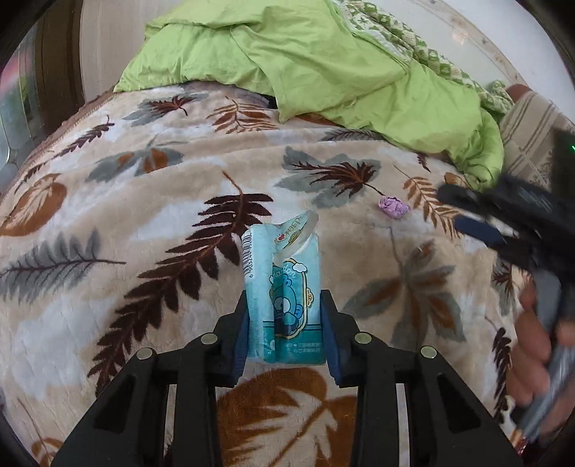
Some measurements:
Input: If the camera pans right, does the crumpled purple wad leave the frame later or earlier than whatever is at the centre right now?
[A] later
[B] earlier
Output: A
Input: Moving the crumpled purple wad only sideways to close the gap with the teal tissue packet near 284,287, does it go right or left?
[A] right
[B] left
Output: B
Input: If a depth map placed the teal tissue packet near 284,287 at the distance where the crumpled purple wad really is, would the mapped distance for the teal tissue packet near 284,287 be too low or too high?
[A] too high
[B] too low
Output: A
